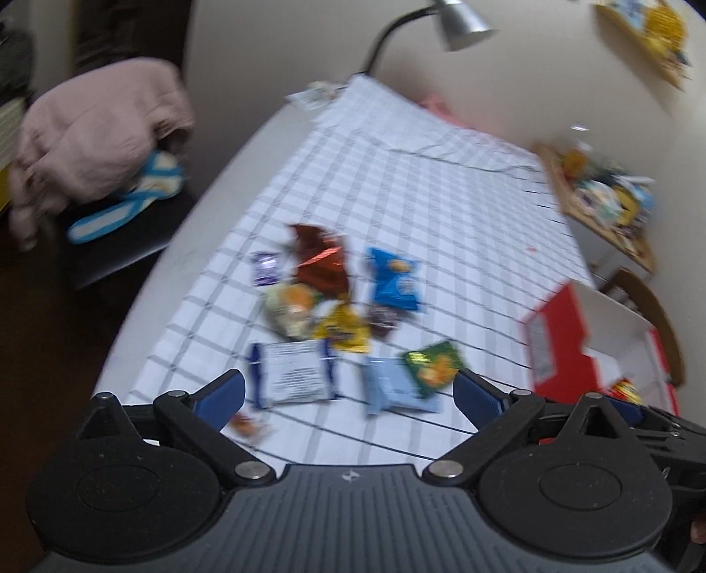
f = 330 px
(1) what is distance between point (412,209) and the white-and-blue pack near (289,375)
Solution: About 37.2 centimeters.
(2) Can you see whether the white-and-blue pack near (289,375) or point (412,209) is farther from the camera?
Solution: Point (412,209) is the more distant one.
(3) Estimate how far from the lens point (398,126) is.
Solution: The camera is 75.7 centimeters from point (398,126).
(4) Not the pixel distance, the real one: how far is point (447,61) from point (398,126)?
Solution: Estimated: 36.2 centimeters.
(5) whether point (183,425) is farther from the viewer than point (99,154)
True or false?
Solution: False
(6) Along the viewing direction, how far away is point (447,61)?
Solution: About 81.6 centimeters from the camera.
